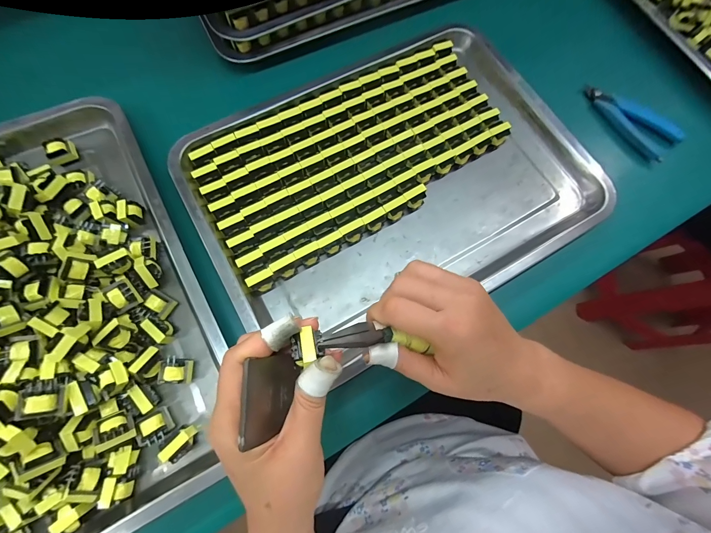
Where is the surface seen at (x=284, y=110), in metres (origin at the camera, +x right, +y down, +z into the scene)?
(-0.074, -0.163, 0.325)

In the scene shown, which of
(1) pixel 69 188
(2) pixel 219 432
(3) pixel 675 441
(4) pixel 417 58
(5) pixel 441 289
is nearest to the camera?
(2) pixel 219 432

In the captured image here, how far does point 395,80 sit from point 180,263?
29.4cm

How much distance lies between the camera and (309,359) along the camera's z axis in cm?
18.2

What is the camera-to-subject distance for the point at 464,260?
31.4 cm

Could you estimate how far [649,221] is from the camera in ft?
1.13

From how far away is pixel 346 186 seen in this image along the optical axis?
308 millimetres

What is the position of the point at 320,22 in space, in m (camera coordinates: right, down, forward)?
(-0.043, -0.298, 0.379)

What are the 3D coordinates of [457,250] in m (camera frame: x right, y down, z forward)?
(0.103, -0.016, 0.315)

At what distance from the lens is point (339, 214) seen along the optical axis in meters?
0.30

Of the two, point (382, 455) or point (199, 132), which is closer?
point (199, 132)

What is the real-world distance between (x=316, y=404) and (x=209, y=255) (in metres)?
0.18

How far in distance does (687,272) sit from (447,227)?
4.807ft

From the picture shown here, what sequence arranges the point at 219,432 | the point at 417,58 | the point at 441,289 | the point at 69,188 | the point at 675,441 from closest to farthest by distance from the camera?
the point at 219,432
the point at 441,289
the point at 675,441
the point at 69,188
the point at 417,58

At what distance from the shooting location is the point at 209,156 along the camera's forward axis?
0.31m

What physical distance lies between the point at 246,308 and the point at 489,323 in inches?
7.82

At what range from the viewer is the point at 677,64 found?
38.6 cm

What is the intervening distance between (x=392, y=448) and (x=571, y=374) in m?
0.22

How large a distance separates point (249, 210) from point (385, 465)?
1.033 feet

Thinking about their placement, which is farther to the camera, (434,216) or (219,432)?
(434,216)

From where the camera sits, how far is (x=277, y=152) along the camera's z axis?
1.032 feet

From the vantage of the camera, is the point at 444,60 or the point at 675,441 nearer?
the point at 675,441

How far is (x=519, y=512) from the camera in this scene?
20.7cm
